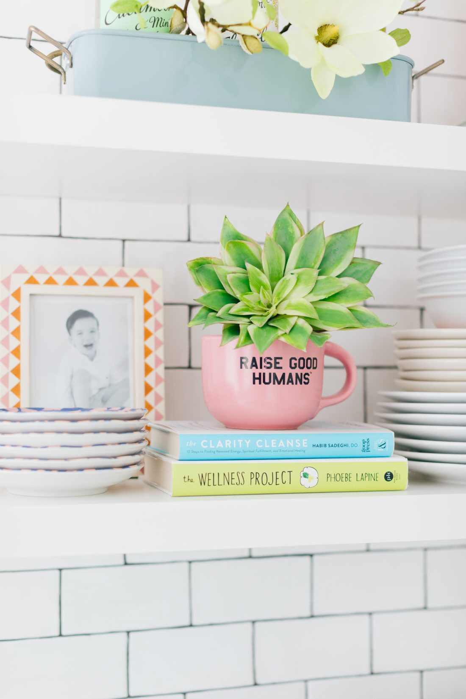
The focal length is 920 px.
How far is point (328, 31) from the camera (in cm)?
88.8
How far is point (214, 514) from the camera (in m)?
0.827
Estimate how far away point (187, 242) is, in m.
1.094
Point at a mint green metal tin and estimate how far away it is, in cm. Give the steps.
Position in the image: (223, 77)
Endpoints: (73, 60), (408, 96)
Span in the image = √((408 − 73)² + (96 − 60)²) = 337 px
True span ≈ 32.9 cm
Depth = focal length × true span ÷ span in the image = 920 × 32.9 ÷ 337 = 89.8 cm
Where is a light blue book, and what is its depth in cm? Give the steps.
Position in the image: (271, 441)
Endpoints: (151, 441), (392, 441)
Span in the image = 392 − 151 = 241 px
True span ≈ 22.9 cm
Depth = focal length × true span ÷ span in the image = 920 × 22.9 ÷ 241 = 87.4 cm
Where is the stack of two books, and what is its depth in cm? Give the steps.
Position in the image: (273, 460)
Endpoints: (147, 458), (406, 462)
Span in the image = √((406 − 147)² + (462 − 458)²) = 259 px
True span ≈ 24.5 cm
Depth = focal length × true span ÷ span in the image = 920 × 24.5 ÷ 259 = 87.0 cm
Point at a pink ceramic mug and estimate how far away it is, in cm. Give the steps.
Position in the image: (269, 384)
Endpoints: (203, 384), (356, 381)
Span in the image = √((356 − 203)² + (384 − 381)²) = 153 px
True span ≈ 14.9 cm
Depth = focal length × true span ÷ span in the image = 920 × 14.9 ÷ 153 = 89.6 cm
